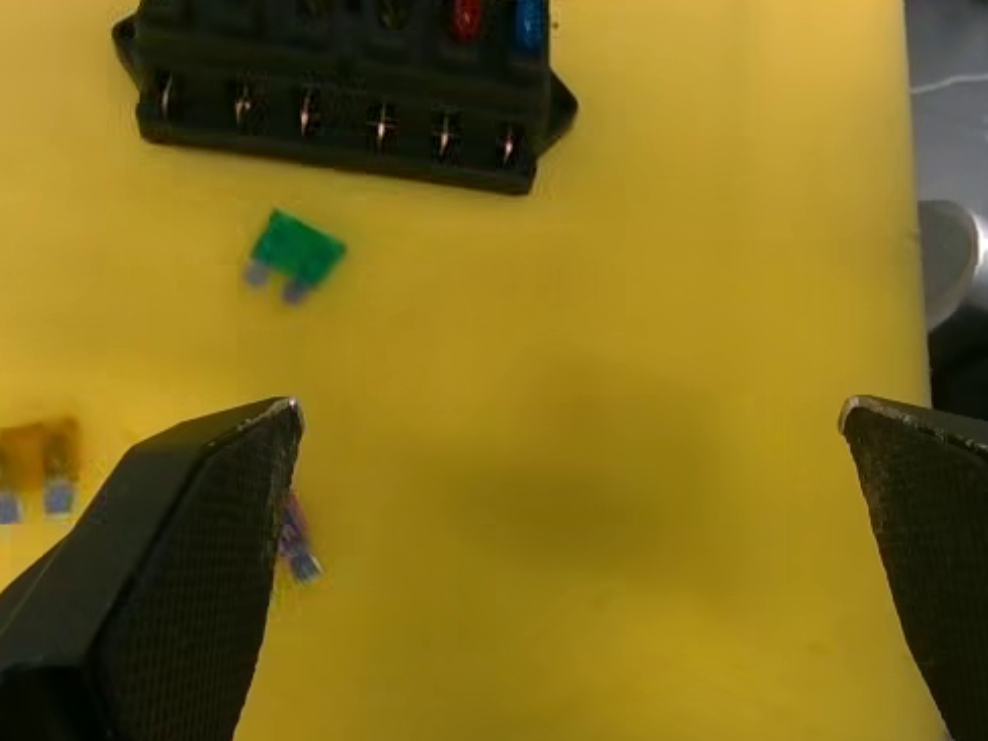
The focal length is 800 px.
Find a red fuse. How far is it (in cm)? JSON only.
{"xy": [466, 3], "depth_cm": 17.2}
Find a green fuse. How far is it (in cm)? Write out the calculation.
Location: (290, 250)
Edges: (255, 243), (324, 277)
Span in the image = √((324 - 255)² + (277 - 243)²) = 77 px
Physical span ≈ 1.7 cm
Distance = focal length × physical span / span in the image = 800 × 1.7 / 77 = 17.7 cm
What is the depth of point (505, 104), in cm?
17.6
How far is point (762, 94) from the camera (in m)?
0.23
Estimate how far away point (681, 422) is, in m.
0.18
